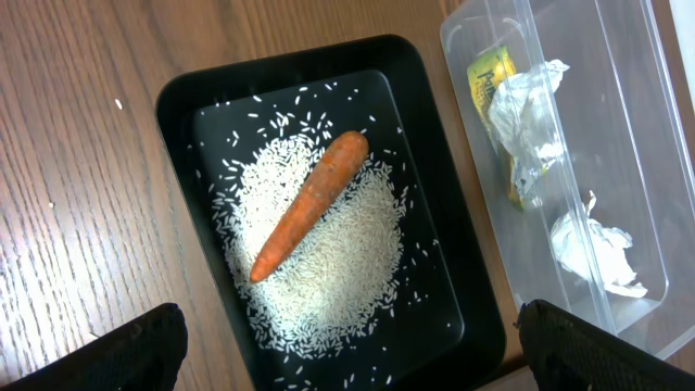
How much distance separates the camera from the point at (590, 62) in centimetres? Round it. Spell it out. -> thirty-two centimetres
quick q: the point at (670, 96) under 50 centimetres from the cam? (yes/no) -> yes
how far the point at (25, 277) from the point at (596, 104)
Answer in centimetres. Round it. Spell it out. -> forty-six centimetres
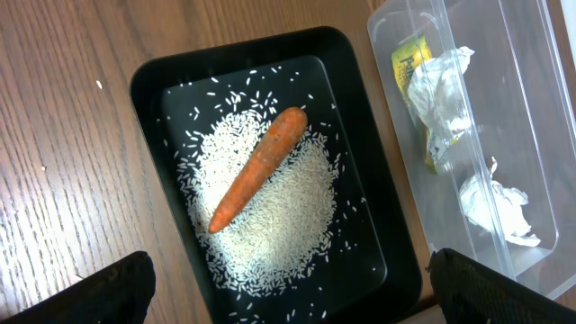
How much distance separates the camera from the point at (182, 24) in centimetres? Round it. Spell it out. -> twenty-five centimetres
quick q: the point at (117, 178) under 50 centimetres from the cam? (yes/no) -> yes
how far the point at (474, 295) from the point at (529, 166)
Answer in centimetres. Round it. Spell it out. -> thirty-two centimetres
